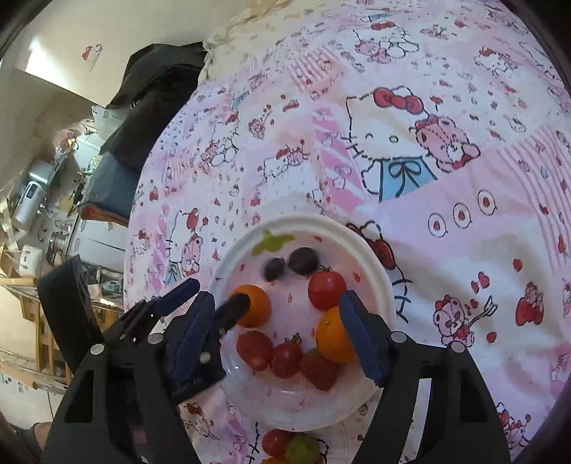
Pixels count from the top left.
Q: Depth reading at the spot at (182, 246)?
A: Roughly 12.4 inches
Q: closest to cam between the spot at (427, 179) and the spot at (360, 84)?
A: The spot at (427, 179)
Q: What's the camera's distance to the spot at (367, 62)?
A: Roughly 7.8 inches
Q: need distance the spot at (266, 161) to the spot at (182, 246)
A: Roughly 6.9 inches
